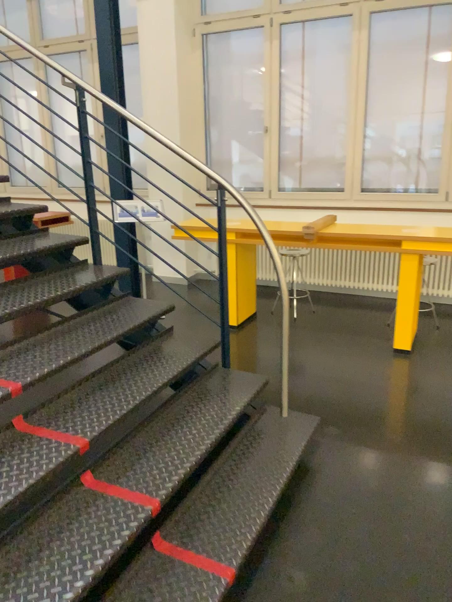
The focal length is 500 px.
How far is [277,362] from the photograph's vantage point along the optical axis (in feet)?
11.8

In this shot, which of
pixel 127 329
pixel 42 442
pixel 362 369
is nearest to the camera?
pixel 42 442

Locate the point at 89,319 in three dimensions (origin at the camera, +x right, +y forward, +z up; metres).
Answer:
(-0.68, 2.53, -0.13)

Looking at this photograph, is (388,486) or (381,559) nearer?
(381,559)

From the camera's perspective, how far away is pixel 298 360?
12.1 ft

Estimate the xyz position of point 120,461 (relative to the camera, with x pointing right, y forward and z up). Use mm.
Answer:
(-414, 1979, -658)

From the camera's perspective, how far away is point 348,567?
1.87 metres

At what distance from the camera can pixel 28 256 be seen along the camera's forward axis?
293cm

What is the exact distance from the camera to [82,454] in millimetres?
2086

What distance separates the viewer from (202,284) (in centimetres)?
283

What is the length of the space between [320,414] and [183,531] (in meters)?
1.32

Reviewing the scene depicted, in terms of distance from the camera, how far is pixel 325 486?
7.56 feet

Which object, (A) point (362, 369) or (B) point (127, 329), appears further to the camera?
(A) point (362, 369)

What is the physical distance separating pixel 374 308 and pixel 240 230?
155 centimetres

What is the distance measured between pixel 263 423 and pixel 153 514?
1.01 m

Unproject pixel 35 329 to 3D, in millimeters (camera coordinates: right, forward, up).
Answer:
(-890, 2354, -164)

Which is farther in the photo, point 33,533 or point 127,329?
point 127,329

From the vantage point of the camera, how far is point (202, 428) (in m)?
2.20

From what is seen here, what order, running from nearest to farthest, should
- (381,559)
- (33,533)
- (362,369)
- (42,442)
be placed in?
(33,533)
(42,442)
(381,559)
(362,369)

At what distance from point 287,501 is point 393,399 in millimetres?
1164

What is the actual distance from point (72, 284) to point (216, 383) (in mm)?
916

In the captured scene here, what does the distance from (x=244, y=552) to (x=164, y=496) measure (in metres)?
0.36

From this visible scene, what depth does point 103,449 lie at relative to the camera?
87.2 inches
